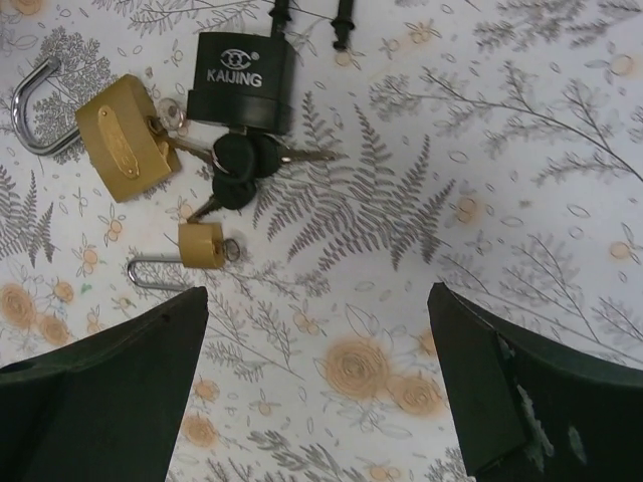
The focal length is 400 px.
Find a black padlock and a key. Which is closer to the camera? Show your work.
Black padlock: at (244, 72), depth: about 20.6 cm
Key: at (273, 155), depth: about 23.0 cm
Compare the depths: 20.6 < 23.0
Closer: black padlock
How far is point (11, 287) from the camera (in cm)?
32.5
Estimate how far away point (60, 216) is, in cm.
29.5
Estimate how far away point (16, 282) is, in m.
0.322
